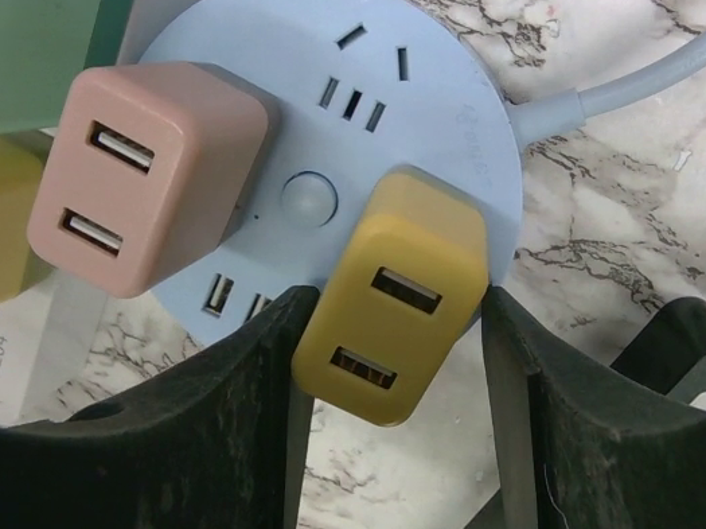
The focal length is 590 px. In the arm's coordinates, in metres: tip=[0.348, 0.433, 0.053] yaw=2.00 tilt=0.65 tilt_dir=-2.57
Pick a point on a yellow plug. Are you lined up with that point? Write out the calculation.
Yellow plug: pixel (406, 286)
Going straight down, the gripper lands at: (399, 299)
Error right in the picture ≈ 0.007 m
Error up in the picture ≈ 0.017 m
Picture right, in the arm's axes = (cos(yaw), sin(yaw)) = (cos(2.00), sin(2.00)) = (-0.416, 0.909)
Picture up, in the arm's axes = (-sin(yaw), cos(yaw)) = (-0.909, -0.416)
Move = error right × picture right + error up × picture up = 0.007 × (-0.416, 0.909) + 0.017 × (-0.909, -0.416) = (-0.018, -0.001) m
Goal = tip + move = (0.348, 0.433) + (-0.018, -0.001) = (0.330, 0.432) m
Distance to move = √((-0.018)² + (-0.001)²) = 0.018 m
Lined up (within 0.02 m)? 0.018 < 0.02, so yes
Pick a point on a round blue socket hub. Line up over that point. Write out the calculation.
Round blue socket hub: pixel (386, 93)
Going straight down, the gripper lands at: (399, 299)
Error right in the picture ≈ -0.002 m
Error up in the picture ≈ 0.051 m
Picture right, in the arm's axes = (cos(yaw), sin(yaw)) = (cos(2.00), sin(2.00)) = (-0.416, 0.909)
Picture up, in the arm's axes = (-sin(yaw), cos(yaw)) = (-0.909, -0.416)
Move = error right × picture right + error up × picture up = -0.002 × (-0.416, 0.909) + 0.051 × (-0.909, -0.416) = (-0.046, -0.023) m
Goal = tip + move = (0.348, 0.433) + (-0.046, -0.023) = (0.302, 0.410) m
Distance to move = √((-0.046)² + (-0.023)²) = 0.051 m
Lined up to begin with (within 0.02 m)? 0.051 ≥ 0.02, so no
